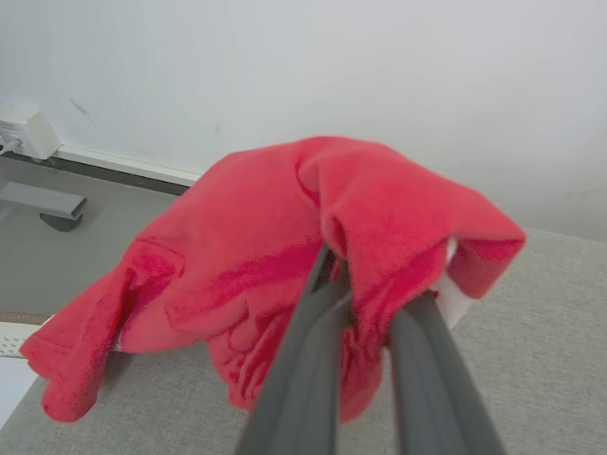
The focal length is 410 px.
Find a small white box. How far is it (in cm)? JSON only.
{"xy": [24, 130], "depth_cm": 72.4}
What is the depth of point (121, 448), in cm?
20.1
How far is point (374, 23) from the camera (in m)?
0.438
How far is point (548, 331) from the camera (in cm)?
24.7
